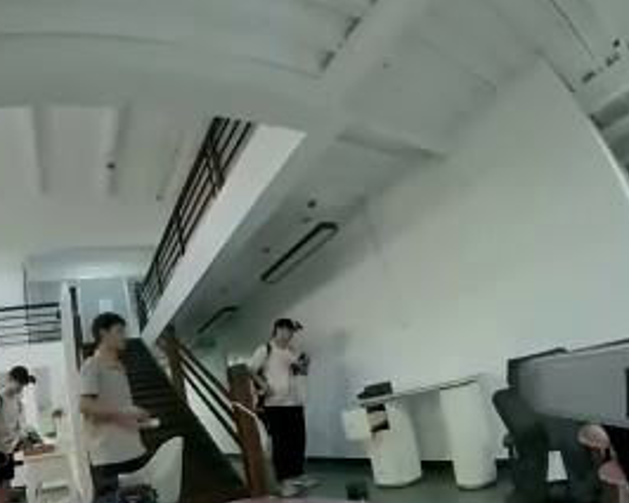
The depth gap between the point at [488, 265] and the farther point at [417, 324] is 41 cm.
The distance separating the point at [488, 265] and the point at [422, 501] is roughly 172 cm.
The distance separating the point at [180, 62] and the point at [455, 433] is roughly 272 cm.
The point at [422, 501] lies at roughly 204 cm from the camera.
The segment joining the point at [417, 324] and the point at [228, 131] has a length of 246 cm.
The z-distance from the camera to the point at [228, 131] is 347 cm.
